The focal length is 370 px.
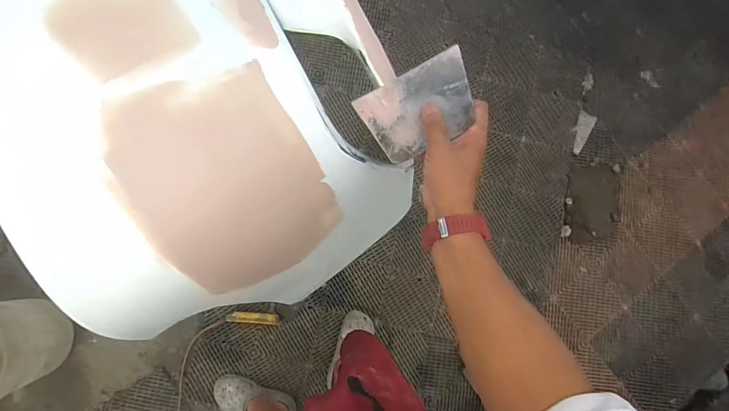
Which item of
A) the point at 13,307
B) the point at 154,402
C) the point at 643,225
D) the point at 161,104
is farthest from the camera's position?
the point at 643,225

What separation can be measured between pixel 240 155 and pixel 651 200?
5.446ft

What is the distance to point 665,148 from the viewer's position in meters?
1.520

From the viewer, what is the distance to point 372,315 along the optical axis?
1.368 m

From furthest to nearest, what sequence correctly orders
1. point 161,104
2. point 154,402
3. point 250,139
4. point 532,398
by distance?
point 154,402 > point 250,139 > point 161,104 > point 532,398

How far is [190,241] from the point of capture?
0.439 metres

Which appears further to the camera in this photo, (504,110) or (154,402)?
(504,110)

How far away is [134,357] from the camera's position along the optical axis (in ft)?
4.275

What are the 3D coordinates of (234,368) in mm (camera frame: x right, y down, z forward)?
(-465, 580, 1329)

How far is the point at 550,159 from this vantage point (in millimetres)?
1473

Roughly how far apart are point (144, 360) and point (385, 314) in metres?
0.863

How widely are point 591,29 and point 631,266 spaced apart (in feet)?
3.345

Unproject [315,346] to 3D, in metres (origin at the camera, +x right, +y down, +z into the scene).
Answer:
(-0.175, 0.507, 1.340)

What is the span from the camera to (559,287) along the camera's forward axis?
1437 mm

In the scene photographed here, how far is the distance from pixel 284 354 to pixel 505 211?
38.62 inches

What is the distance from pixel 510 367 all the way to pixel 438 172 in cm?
21.1

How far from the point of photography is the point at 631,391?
4.570 ft

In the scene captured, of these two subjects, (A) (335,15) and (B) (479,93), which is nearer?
(A) (335,15)

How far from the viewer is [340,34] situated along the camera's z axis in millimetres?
454

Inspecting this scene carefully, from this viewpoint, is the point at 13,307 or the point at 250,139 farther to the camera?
the point at 13,307

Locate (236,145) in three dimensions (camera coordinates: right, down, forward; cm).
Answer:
(-14.9, -7.0, 43.4)

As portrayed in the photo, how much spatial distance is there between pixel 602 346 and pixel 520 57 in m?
1.178

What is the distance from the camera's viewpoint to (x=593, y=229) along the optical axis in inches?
57.37
